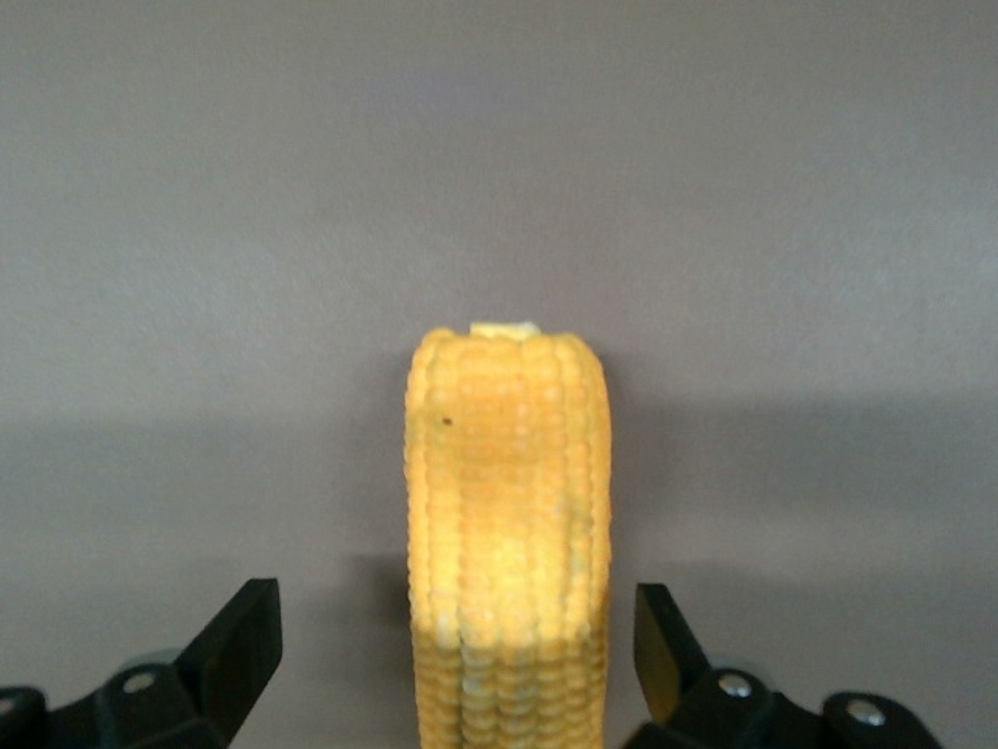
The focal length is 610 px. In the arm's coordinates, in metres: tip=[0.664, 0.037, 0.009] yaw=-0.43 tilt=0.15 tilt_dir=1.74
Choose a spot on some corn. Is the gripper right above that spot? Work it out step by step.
Corn: at (507, 409)
Going straight down, the gripper lands at: (463, 596)
Gap right in the image ~ 0.015 m
Gap up in the image ~ 0.052 m
Image right, in the arm's axes = (cos(yaw), sin(yaw)) = (cos(-0.43), sin(-0.43)) = (0.909, -0.417)
Image up, in the arm's axes = (-sin(yaw), cos(yaw)) = (0.417, 0.909)
Move = gap right * image right + gap up * image up = 0.015 * (0.909, -0.417) + 0.052 * (0.417, 0.909) = (0.035, 0.041) m
Target = tip + move = (0.664, 0.037) + (0.035, 0.041) = (0.699, 0.078) m
Distance to move = sqrt(0.035**2 + 0.041**2) = 0.054 m
Lined up (within 0.02 m)? 0.054 >= 0.02, so no
